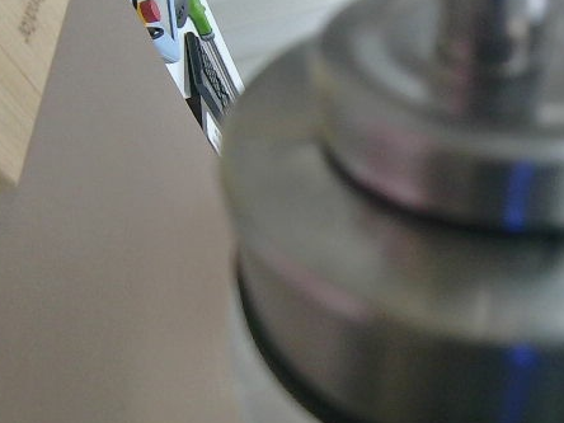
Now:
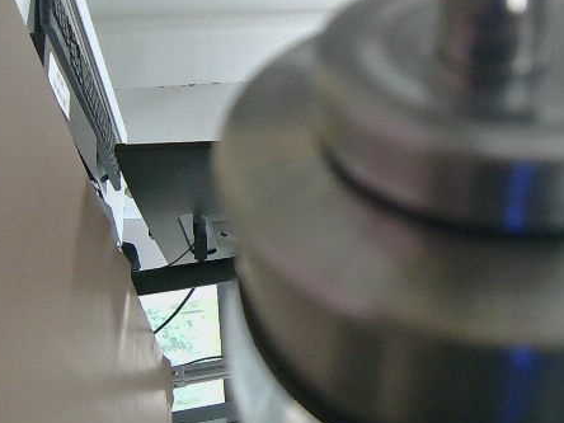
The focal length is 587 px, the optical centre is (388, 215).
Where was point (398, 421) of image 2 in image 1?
moved
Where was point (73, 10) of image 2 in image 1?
[219, 63]
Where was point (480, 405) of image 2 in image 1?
moved
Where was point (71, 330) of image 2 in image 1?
hidden
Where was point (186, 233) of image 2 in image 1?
hidden
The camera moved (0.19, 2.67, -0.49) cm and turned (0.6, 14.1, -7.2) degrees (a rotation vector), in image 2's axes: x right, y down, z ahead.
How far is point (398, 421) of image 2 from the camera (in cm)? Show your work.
In image 1: it moved, so can't triangulate
Estimated depth ~ 15.4 cm
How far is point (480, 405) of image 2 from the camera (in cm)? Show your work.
In image 1: it moved, so can't triangulate
Estimated depth ~ 14.3 cm
